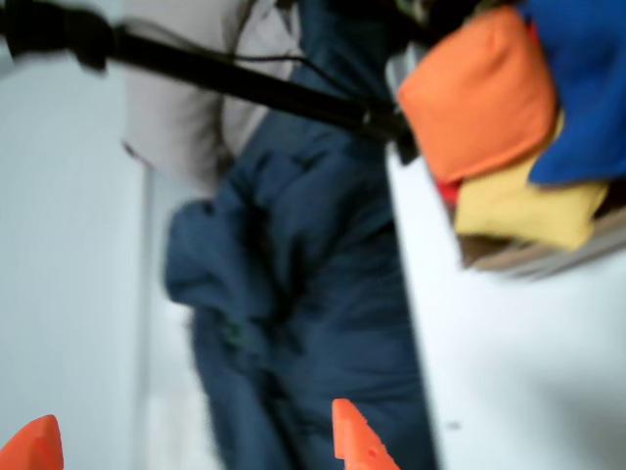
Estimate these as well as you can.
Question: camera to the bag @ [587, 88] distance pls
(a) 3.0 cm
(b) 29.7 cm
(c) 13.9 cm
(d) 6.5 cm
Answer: c

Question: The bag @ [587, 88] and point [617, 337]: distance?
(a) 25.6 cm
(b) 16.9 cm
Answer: b

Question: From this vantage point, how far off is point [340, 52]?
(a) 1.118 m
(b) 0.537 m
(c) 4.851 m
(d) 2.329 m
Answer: b

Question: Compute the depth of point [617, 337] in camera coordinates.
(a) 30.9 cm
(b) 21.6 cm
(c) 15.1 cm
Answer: b

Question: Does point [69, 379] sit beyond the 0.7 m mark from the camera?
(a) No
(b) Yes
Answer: b

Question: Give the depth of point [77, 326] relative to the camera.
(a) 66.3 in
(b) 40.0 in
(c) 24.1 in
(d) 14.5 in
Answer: b

